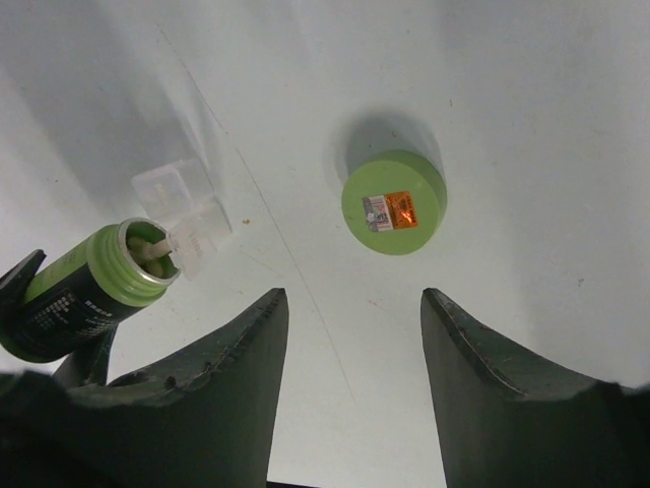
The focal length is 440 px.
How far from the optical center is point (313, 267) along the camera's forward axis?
266 mm

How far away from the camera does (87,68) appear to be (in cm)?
27.4

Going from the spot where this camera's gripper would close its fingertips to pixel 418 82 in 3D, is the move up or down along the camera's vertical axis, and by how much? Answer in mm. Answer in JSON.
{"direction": "up", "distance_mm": 89}

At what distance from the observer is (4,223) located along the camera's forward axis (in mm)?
392

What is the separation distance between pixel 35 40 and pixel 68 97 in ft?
0.119

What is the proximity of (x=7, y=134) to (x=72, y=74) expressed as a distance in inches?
3.83

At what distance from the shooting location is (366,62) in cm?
19.8

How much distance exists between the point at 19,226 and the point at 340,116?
318 mm

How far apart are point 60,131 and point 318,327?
222 mm

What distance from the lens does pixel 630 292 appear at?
19.0 centimetres

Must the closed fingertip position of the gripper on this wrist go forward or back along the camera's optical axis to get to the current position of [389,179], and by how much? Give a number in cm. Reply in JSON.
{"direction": "forward", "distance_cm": 5.0}

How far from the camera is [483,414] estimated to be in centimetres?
7.4

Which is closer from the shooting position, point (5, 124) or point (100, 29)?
point (100, 29)

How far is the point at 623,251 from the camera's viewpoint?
0.603 ft

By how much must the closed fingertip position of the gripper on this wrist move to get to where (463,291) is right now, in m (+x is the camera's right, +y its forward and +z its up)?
(0.064, 0.079, -0.007)

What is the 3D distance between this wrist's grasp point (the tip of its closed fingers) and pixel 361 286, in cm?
10.8

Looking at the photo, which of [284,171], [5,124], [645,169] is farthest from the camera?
[5,124]

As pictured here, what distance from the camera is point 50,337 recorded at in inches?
9.92

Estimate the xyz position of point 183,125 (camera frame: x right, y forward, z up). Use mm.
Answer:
(-82, 261, 69)

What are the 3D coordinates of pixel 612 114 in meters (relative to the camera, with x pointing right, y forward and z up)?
(0.114, 0.164, 0.051)

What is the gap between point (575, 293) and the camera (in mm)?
202

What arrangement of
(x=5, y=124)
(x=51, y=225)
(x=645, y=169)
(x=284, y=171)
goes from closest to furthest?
(x=645, y=169)
(x=284, y=171)
(x=5, y=124)
(x=51, y=225)

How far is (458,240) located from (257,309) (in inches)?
5.11

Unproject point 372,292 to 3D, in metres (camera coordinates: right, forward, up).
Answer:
(0.028, 0.255, -0.028)

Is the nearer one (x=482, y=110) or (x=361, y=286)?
(x=482, y=110)

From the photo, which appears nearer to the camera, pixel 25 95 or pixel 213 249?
pixel 213 249

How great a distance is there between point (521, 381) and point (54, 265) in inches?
10.07
